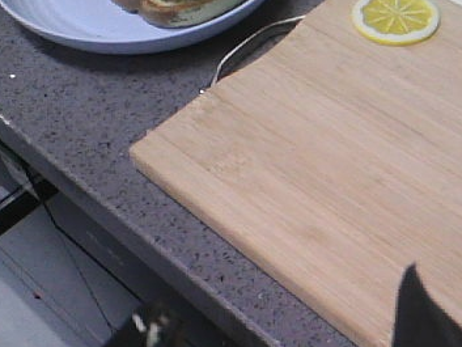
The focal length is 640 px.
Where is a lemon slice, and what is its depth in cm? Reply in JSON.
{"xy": [393, 16], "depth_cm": 43.8}
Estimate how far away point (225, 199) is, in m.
0.351
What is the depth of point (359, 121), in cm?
38.5
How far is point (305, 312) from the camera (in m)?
0.326
